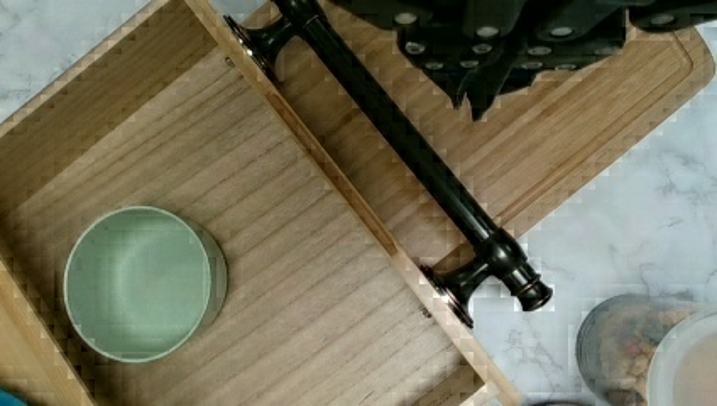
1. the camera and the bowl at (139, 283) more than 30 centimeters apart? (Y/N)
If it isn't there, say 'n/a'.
Y.
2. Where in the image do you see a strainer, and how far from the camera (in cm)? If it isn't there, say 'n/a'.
n/a
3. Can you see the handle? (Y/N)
Y.
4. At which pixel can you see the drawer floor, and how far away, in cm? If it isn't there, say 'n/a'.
(288, 254), 42.7 centimeters
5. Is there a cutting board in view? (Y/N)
Y.
